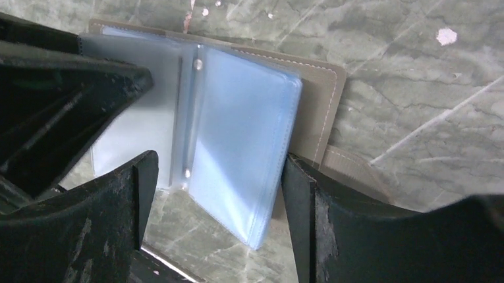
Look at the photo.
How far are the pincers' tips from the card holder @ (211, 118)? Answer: 2.5 centimeters in a straight line.
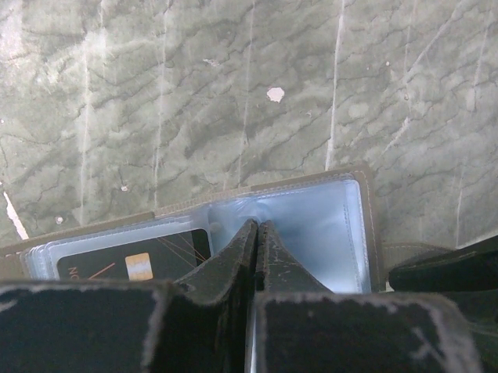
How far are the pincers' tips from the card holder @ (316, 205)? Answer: 2.9 centimeters in a straight line.
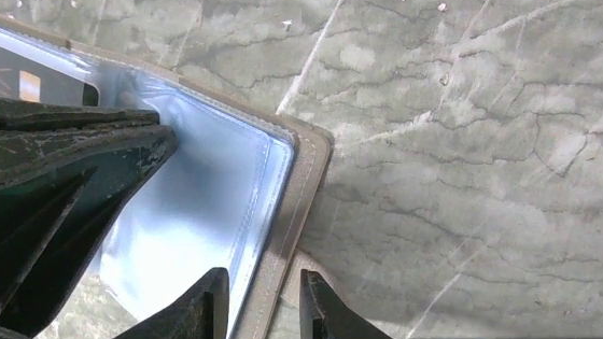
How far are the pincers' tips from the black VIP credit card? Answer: 13.0 centimeters in a straight line.
